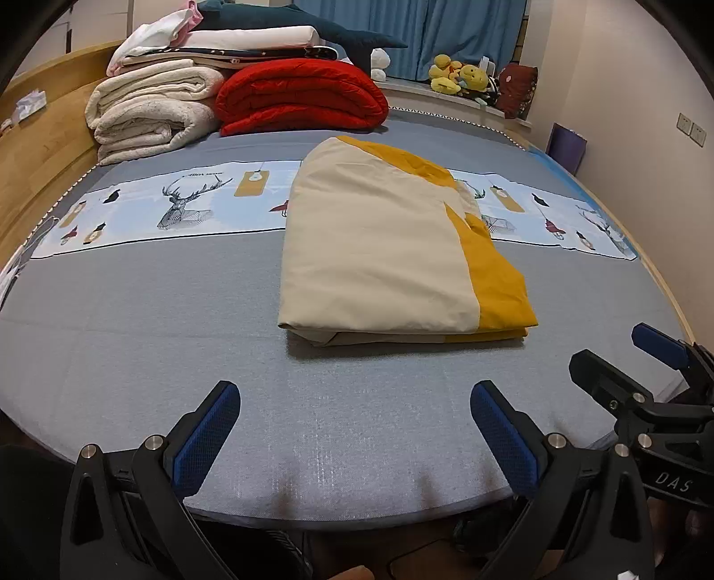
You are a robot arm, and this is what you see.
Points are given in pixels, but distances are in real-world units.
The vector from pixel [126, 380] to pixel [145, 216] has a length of 37.9 centimetres.
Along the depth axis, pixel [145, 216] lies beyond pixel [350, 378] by 15.9 centimetres.
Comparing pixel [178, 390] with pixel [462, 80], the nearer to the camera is pixel [178, 390].
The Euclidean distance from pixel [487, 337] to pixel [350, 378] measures 16.6 centimetres.
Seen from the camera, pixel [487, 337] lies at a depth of 29.6 centimetres.
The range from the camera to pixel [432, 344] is 30.2 centimetres.
